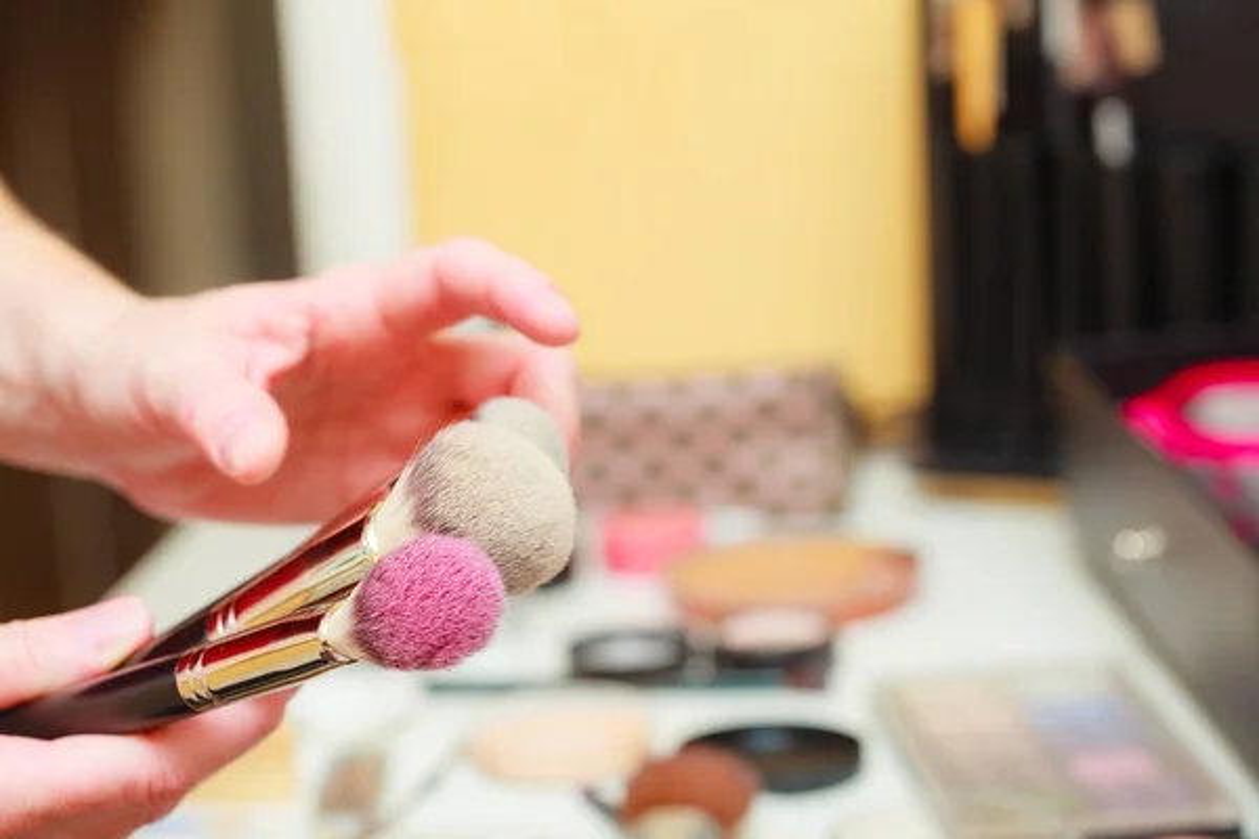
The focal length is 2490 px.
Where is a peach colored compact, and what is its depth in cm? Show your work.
Position in the image: (794, 579)
Edges: (668, 582), (915, 575)
Size in pixels = sqrt((915 - 668)**2 + (582 - 575)**2) = 247 px
True size ~ 10.7 cm
Distance from the camera = focal length * true size / size in pixels = 2490 * 10.7 / 247 = 107.9 cm
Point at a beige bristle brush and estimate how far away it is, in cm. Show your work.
Position in the image: (424, 498)
Edges: (131, 661), (563, 460)
Size in pixels = sqrt((563 - 131)**2 + (661 - 460)**2) = 476 px
True size ~ 11.7 cm
Distance from the camera = focal length * true size / size in pixels = 2490 * 11.7 / 476 = 61.2 cm
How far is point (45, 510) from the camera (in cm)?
128.8
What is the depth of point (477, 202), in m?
1.300
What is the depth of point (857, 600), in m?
1.047
